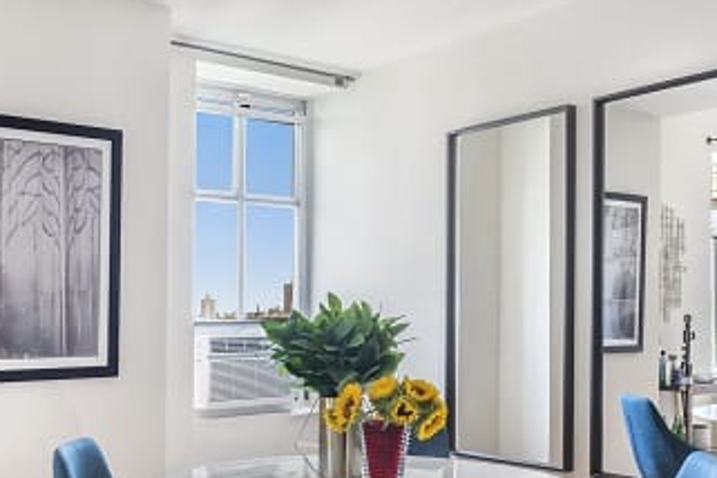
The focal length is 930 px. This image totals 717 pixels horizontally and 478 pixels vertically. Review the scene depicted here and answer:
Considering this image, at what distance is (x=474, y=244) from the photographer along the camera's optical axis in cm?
446

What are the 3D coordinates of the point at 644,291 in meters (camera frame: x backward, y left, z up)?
(-3.78, -1.10, -0.21)

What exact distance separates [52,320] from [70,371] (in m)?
0.22

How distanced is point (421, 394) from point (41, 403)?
67.4 inches

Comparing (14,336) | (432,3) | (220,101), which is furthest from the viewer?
(220,101)

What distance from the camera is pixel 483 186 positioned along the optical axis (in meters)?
4.43

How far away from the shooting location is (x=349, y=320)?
2653 millimetres

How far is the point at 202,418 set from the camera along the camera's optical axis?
4698 millimetres

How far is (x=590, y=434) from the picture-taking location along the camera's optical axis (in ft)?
12.8

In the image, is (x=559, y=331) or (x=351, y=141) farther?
(x=351, y=141)

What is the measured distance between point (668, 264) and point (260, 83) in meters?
2.48

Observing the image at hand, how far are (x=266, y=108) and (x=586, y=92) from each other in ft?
6.55

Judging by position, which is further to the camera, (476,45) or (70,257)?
(476,45)

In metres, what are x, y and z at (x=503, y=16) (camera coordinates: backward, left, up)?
(-4.26, -0.62, 0.97)

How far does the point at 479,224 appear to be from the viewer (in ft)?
14.6

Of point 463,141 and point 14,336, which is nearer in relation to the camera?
point 14,336

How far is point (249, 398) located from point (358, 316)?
249 cm

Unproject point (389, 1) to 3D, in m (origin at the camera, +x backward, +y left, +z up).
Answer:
(-4.00, -0.12, 0.99)

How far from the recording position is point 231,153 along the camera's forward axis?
17.3 feet

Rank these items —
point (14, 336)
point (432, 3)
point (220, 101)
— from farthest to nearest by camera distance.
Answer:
point (220, 101) > point (432, 3) > point (14, 336)

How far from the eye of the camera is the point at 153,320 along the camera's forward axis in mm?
3852

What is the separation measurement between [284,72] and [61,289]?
193 cm

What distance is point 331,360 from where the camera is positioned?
263 cm
